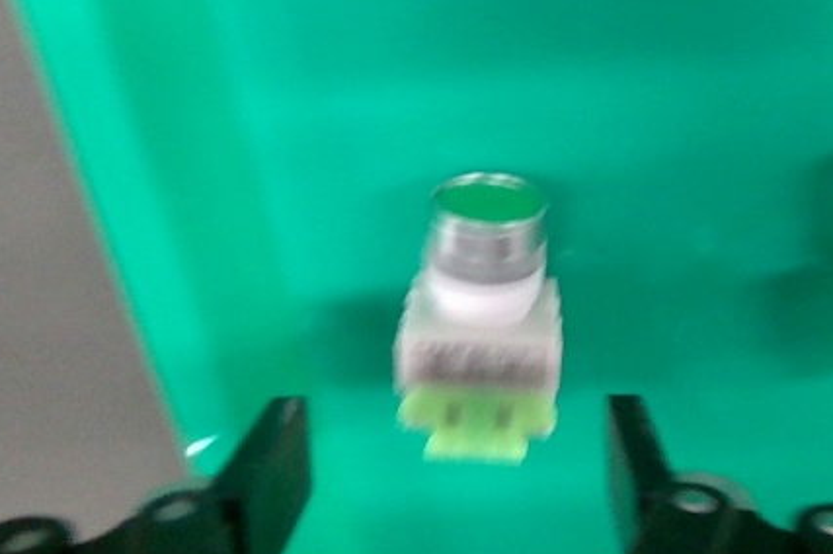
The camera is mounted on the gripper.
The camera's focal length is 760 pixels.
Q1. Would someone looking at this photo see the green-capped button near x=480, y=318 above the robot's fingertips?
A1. yes

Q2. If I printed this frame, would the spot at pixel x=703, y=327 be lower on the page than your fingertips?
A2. no

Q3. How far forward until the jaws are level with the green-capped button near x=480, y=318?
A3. 0.5 in

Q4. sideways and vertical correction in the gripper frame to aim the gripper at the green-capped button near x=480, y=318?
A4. right 0.2 in, up 1.1 in

